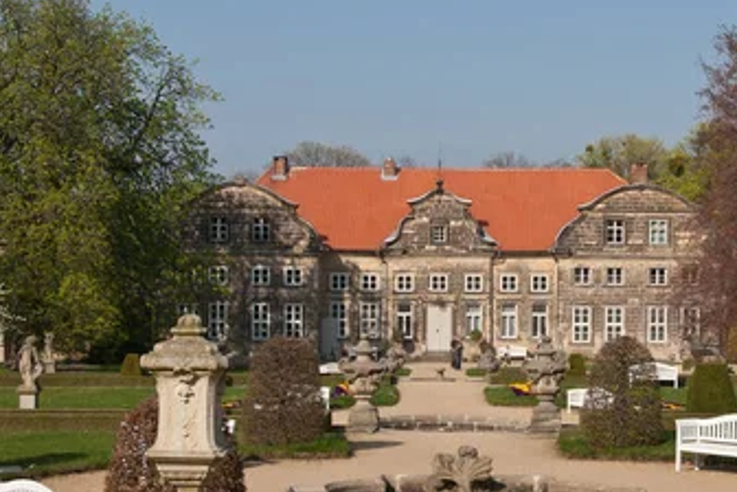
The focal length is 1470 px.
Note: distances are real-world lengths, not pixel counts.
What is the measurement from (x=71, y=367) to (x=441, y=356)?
47.6 feet

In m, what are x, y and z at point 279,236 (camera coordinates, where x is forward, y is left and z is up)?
(52.84, 3.15, 0.36)

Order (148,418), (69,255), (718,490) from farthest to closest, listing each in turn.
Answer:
(69,255) → (718,490) → (148,418)

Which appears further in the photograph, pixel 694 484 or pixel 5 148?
pixel 5 148

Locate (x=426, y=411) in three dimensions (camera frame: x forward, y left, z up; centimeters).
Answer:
(2994, -118, -336)

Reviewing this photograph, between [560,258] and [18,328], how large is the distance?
2002 centimetres

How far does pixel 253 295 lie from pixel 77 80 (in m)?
14.5

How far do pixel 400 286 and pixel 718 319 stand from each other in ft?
52.7

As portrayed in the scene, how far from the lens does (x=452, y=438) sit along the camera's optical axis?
2544 centimetres

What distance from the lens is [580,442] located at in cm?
2260

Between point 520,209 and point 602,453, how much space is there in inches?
1303

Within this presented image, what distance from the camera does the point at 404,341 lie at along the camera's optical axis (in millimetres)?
52963

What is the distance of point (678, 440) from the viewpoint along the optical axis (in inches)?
793

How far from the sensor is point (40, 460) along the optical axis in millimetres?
21319

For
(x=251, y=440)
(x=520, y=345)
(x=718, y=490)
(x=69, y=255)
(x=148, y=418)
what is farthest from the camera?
(x=520, y=345)

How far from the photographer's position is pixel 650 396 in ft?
71.6

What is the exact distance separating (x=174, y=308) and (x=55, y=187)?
755cm

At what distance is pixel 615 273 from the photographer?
5208 centimetres

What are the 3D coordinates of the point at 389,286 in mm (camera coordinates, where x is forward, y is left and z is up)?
(53177, -757, -1462)

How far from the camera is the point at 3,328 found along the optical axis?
3914 centimetres

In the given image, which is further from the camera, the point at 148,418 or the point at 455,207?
the point at 455,207

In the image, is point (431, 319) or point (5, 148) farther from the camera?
point (431, 319)

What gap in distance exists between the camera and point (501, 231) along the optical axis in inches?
2103
